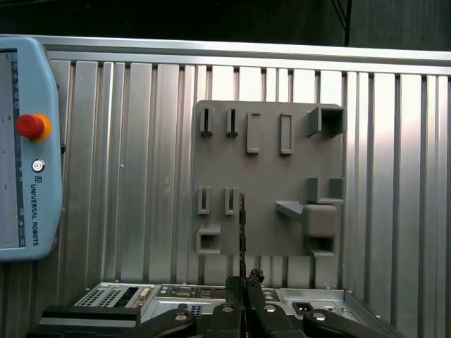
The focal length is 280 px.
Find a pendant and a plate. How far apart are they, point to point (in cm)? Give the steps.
Pendant: at (21, 148), depth ≈ 35.7 cm
Plate: at (268, 182), depth ≈ 39.4 cm
Offset across the image ≈ 32.7 cm
Depth offset = 39.4 − 35.7 = 3.7 cm
Straight-line distance = √(offset across the image² + depth offset²) = √(32.7² + 3.7²) = 32.9 cm
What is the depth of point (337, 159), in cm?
39.7
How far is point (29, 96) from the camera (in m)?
0.357
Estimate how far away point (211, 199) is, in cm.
39.2
